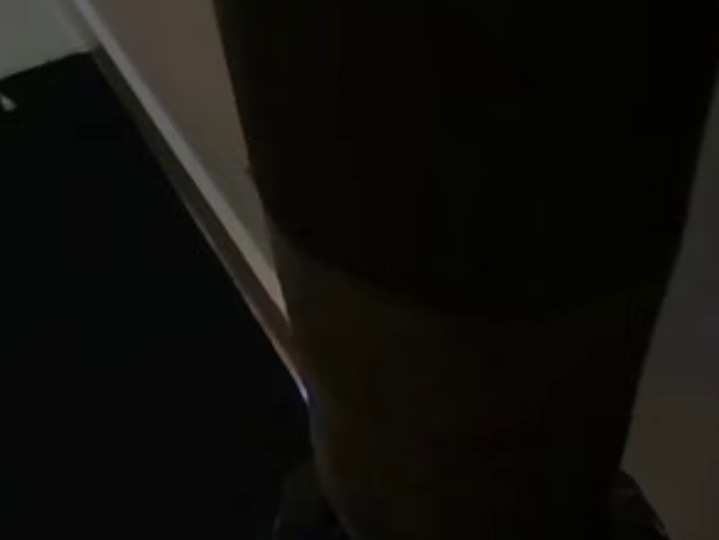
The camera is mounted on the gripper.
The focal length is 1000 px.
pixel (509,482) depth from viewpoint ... 61 mm.
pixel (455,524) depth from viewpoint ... 63 mm.
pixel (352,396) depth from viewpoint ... 61 mm.
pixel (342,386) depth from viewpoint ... 61 mm.
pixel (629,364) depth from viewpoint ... 60 mm.
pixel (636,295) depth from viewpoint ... 58 mm.
